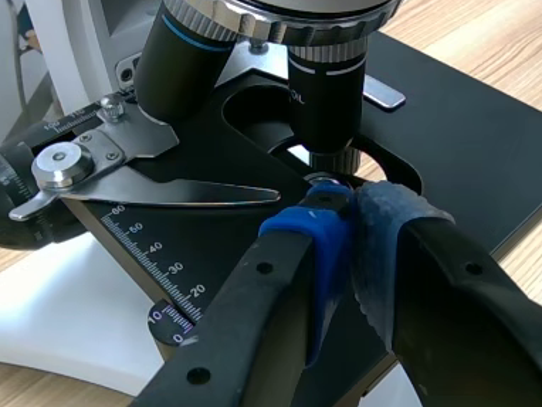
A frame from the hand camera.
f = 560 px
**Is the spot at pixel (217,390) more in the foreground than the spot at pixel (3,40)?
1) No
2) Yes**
2) Yes

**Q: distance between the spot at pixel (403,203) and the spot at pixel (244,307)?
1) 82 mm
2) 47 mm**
2) 47 mm

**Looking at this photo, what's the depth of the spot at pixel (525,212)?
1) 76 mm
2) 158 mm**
2) 158 mm

